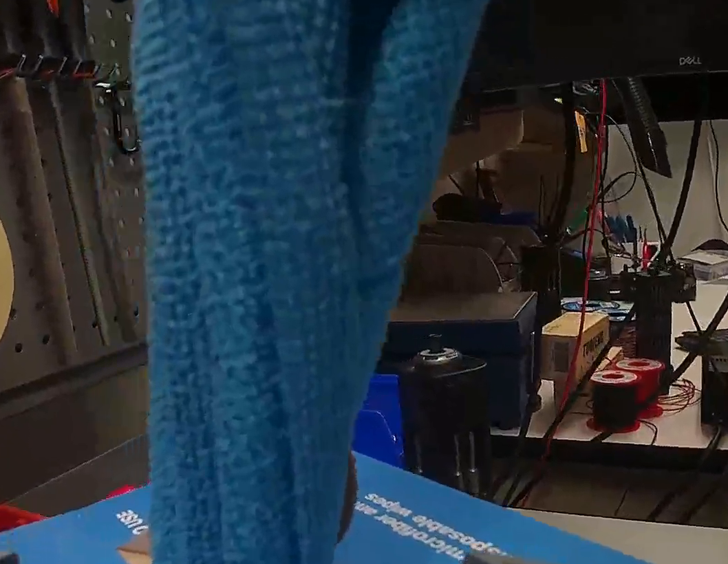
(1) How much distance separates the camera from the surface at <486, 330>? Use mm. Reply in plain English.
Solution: Looking through the camera, the surface at <486, 330> is about 860 millimetres away.
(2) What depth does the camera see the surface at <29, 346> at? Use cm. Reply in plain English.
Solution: From the viewpoint of this photo, the surface at <29, 346> is 44.5 centimetres away.
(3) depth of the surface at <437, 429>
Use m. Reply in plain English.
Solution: The surface at <437, 429> sits 0.473 metres from the camera.
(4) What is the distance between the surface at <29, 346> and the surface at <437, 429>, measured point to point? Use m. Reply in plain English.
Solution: The segment joining the surface at <29, 346> and the surface at <437, 429> has a length of 0.299 metres.
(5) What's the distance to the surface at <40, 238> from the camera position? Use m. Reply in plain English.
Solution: In camera coordinates, the surface at <40, 238> has a depth of 0.455 metres.
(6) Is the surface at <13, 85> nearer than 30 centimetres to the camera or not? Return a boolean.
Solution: false
